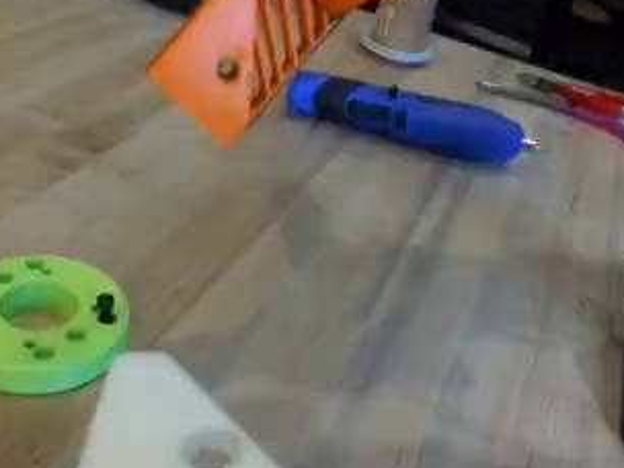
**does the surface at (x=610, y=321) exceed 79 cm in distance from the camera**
no

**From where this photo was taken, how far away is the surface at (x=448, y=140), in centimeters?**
about 64.5 cm

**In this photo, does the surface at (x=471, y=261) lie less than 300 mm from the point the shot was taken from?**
no

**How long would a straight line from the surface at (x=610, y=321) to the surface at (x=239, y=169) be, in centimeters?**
about 28.7 cm

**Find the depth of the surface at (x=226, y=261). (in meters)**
about 0.473 m

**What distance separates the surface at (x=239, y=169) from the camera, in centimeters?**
about 57.3 cm

